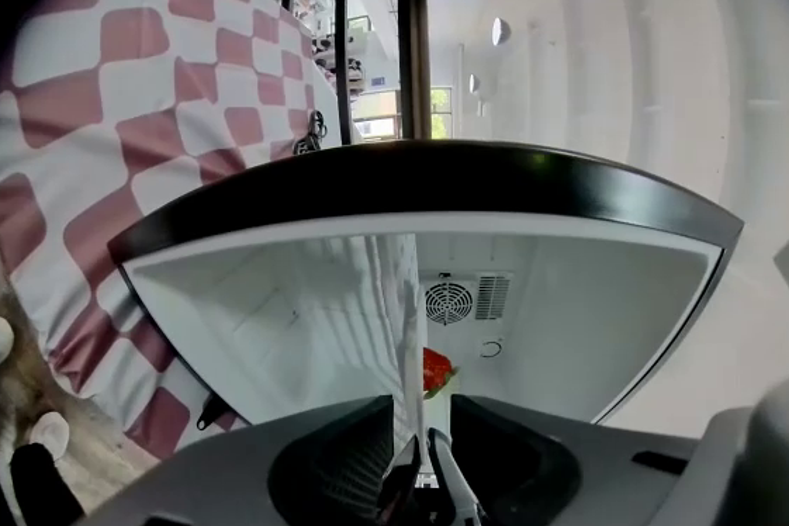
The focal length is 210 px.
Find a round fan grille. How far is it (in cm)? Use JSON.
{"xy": [452, 305], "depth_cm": 32.5}
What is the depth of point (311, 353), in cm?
35.9
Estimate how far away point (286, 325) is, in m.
0.293
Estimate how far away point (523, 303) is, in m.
0.329
